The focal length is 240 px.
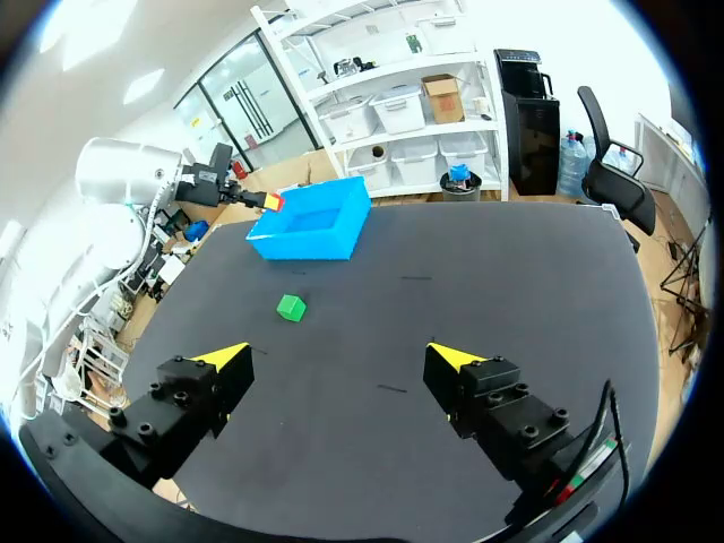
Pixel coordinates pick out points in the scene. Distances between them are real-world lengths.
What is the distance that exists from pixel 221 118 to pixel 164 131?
1436 millimetres

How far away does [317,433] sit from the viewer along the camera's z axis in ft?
0.77

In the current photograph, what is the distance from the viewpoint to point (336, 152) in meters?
1.47

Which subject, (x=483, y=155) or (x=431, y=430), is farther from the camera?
(x=483, y=155)

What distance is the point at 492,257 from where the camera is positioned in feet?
1.00

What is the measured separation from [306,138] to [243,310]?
3554 mm

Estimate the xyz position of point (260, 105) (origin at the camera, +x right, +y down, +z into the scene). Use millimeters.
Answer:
(-1389, -2501, 2982)

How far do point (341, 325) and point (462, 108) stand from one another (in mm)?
1307

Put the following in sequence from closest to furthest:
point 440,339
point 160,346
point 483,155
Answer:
1. point 440,339
2. point 160,346
3. point 483,155

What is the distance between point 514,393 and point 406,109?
1.35m

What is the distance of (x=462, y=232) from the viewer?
360 millimetres

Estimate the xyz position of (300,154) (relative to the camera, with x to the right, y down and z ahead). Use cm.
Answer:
(-79.0, -178.8, 355.3)

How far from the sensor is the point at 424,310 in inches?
11.71

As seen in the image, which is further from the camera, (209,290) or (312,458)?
(209,290)

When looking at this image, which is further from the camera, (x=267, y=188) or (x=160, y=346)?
(x=267, y=188)

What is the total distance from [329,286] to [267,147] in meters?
4.02

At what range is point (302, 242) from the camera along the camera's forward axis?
417 millimetres

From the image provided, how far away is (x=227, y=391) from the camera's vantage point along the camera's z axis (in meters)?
0.08

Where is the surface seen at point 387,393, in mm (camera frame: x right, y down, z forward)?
(44, 147, 243)

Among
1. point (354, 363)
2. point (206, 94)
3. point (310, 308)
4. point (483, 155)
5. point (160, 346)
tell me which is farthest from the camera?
point (206, 94)

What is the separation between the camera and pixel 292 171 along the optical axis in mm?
3036

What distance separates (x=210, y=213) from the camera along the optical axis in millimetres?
3060

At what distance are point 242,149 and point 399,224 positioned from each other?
4.34 m
